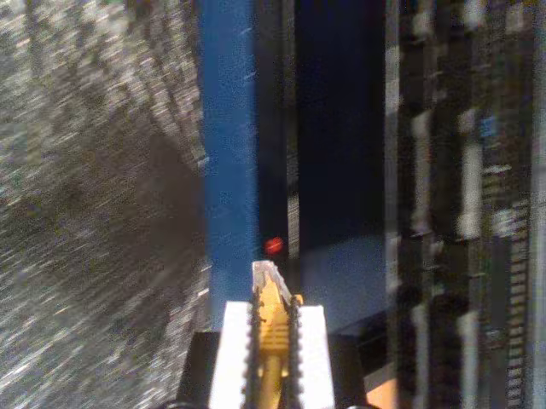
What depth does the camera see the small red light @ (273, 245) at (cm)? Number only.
39.7
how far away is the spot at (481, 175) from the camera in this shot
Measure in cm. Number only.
27.4
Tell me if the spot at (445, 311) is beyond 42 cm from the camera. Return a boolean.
false
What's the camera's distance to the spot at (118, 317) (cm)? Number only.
30.9
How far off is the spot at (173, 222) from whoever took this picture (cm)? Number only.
32.9
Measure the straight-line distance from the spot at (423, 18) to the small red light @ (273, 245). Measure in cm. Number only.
19.2
